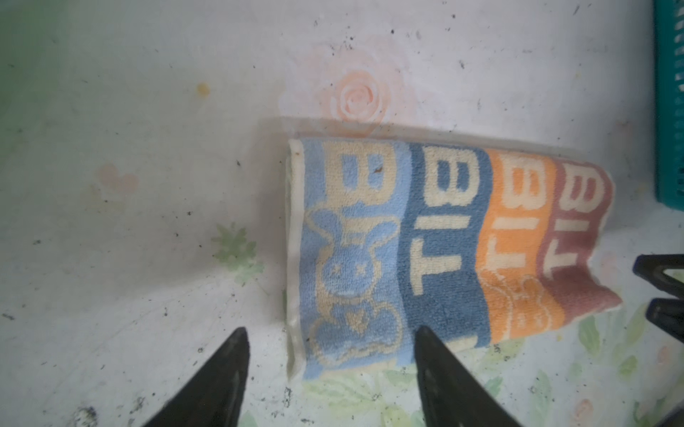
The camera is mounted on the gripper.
Hey, how wide's the towel near (447, 237)?
[A] 12 cm
[B] 2 cm
[C] 7 cm
[D] 4 cm
Answer:
A
I want to know how far the towel near (447, 237) is from the camera.
[A] 8 cm
[B] 60 cm
[C] 31 cm
[D] 16 cm
Answer:
D
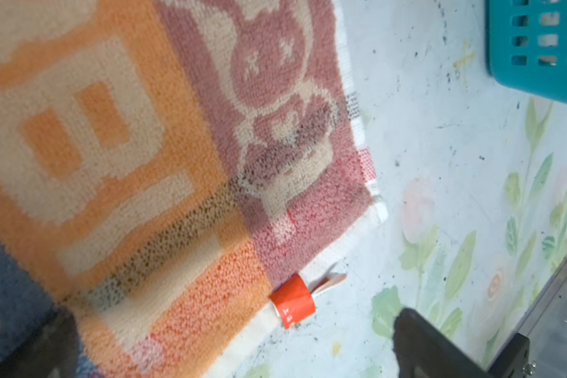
I want to know how far the small orange tag near (292, 299) is from the camera.
[A] 9 cm
[B] 23 cm
[C] 14 cm
Answer:
C
